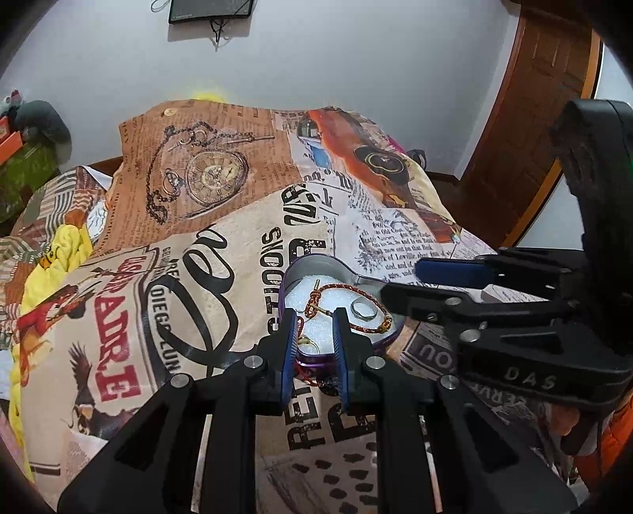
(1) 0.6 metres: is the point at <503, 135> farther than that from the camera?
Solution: yes
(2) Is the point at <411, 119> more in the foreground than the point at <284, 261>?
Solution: no
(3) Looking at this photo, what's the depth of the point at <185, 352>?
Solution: Its depth is about 0.164 metres.
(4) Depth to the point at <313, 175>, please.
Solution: I'd say 0.389 metres.
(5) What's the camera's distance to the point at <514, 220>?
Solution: Estimated at 1.385 metres.
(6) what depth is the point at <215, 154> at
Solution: It's about 0.432 metres away.
